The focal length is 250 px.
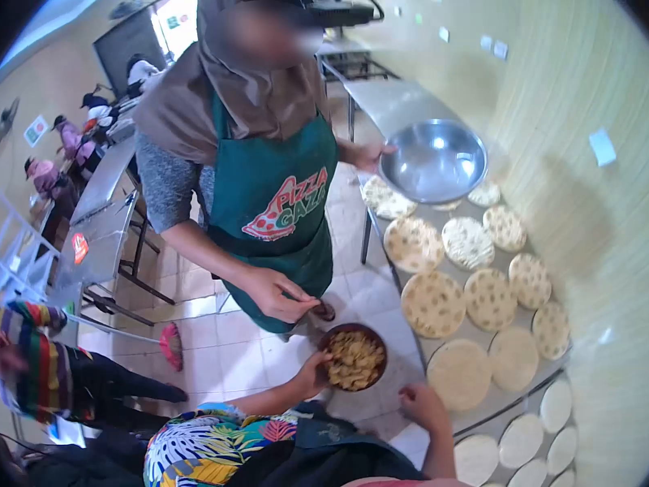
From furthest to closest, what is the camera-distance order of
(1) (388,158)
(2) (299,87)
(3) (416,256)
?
(3) (416,256) > (1) (388,158) > (2) (299,87)

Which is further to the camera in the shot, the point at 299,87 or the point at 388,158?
the point at 388,158

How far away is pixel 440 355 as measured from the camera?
1.847 feet

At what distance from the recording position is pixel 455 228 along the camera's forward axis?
2.533 feet

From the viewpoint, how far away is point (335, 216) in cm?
178.5

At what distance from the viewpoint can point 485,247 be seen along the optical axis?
71.8 centimetres

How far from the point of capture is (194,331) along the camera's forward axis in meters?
1.392

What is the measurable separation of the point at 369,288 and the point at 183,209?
4.015 ft

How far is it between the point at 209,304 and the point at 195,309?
0.119 m

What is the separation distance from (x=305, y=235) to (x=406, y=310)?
345mm

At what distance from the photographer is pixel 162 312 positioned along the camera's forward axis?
145.6cm

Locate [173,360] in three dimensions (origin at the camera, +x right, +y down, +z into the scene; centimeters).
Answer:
(-98.6, 74.0, 126.9)

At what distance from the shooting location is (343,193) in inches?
74.32

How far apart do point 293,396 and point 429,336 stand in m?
0.401

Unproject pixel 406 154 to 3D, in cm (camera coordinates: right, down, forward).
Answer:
(19.7, -21.8, 55.8)

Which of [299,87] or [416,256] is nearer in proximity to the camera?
[299,87]

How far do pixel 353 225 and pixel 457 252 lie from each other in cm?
105.2

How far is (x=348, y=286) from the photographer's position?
149.0cm

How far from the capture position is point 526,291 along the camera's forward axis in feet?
2.041

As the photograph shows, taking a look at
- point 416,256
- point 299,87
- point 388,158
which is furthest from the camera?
point 416,256

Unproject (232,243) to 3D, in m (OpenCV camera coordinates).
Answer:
(-0.199, -0.001, 0.513)

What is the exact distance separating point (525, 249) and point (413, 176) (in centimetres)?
56.8
